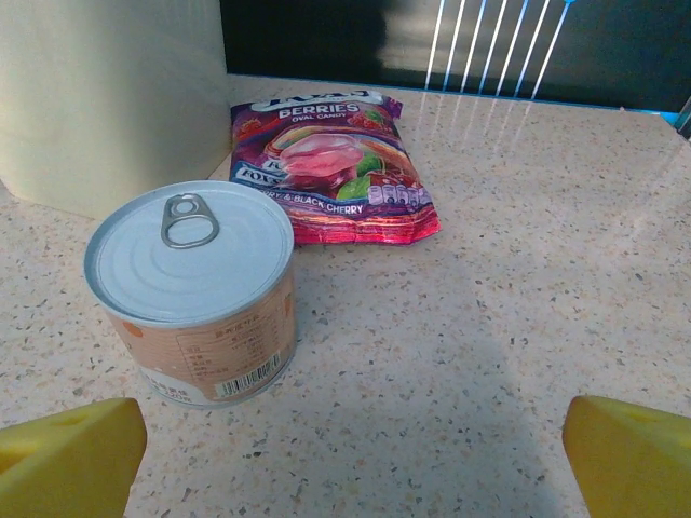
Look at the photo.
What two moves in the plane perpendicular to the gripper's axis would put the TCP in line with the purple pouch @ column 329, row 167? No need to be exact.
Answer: left 13 mm and up 12 mm
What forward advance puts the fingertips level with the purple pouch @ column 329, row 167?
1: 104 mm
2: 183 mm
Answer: 2: 183 mm
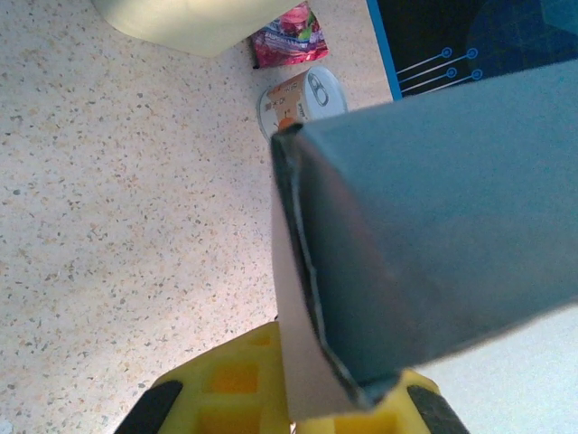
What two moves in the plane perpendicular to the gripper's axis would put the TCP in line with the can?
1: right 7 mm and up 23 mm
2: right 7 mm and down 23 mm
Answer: 1: right 7 mm and up 23 mm
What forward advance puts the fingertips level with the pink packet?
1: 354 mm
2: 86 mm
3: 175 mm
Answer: 1: 354 mm
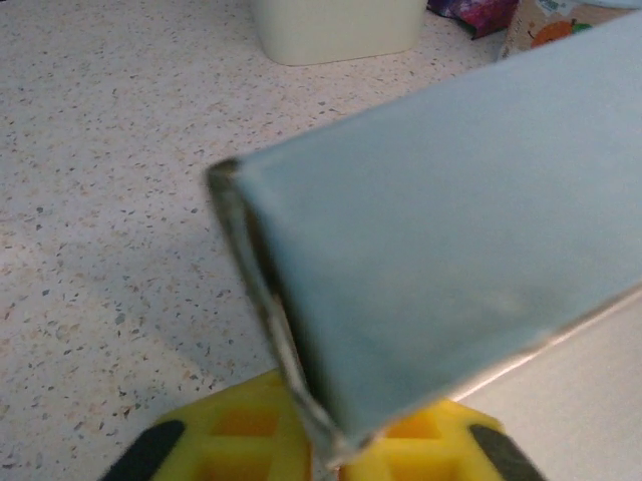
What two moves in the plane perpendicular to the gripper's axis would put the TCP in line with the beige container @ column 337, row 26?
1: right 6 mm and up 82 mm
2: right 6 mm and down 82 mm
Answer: 1: right 6 mm and up 82 mm
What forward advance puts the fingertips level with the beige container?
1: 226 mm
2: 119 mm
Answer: 1: 226 mm
